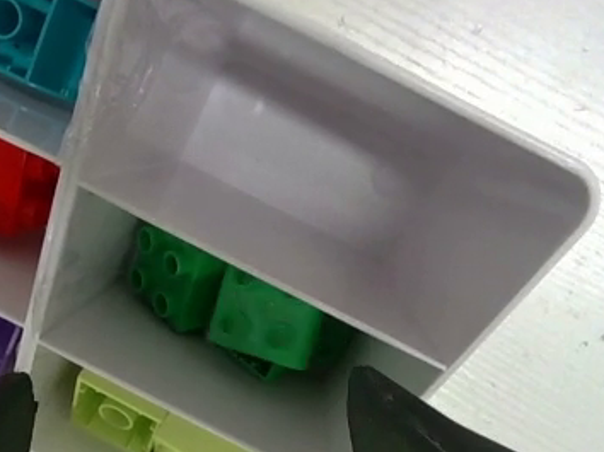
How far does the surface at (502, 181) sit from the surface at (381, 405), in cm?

6.4 centimeters.

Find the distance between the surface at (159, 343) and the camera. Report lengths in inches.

8.2 inches.

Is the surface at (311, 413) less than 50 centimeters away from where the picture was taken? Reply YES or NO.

YES.

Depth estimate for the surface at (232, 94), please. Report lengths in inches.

10.0 inches.

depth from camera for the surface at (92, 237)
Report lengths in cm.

18.0 centimeters.

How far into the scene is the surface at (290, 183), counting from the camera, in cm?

25.9 centimeters.

